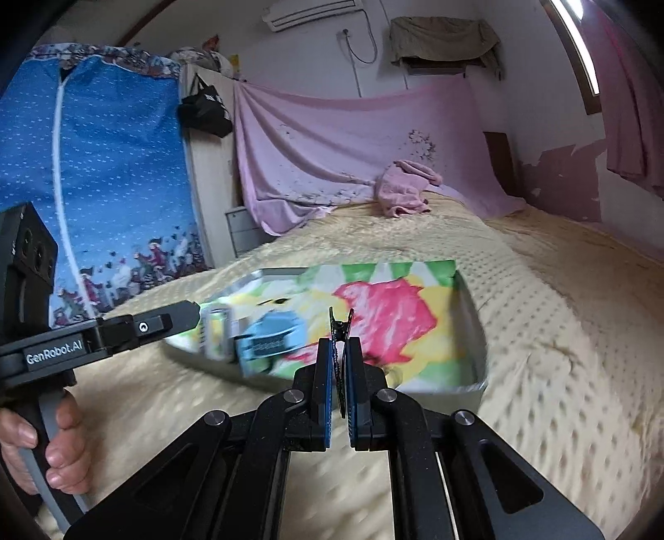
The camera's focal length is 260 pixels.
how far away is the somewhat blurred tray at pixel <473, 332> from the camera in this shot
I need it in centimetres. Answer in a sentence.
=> Seen from the camera, the somewhat blurred tray at pixel <473, 332> lies at a depth of 21.7 centimeters.
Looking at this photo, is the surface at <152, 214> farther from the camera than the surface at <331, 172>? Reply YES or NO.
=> NO
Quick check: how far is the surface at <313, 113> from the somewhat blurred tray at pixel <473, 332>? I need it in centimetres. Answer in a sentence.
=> The real-world distance between the surface at <313, 113> and the somewhat blurred tray at pixel <473, 332> is approximately 177.8 centimeters.
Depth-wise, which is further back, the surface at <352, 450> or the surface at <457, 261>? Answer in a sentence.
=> Comparing how far the surface at <352, 450> and the surface at <457, 261> are from the camera, the farther is the surface at <457, 261>.
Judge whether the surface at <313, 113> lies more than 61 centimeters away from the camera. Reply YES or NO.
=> YES
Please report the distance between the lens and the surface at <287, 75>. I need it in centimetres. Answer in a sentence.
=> The distance between the camera and the surface at <287, 75> comes out to 145.9 centimeters.
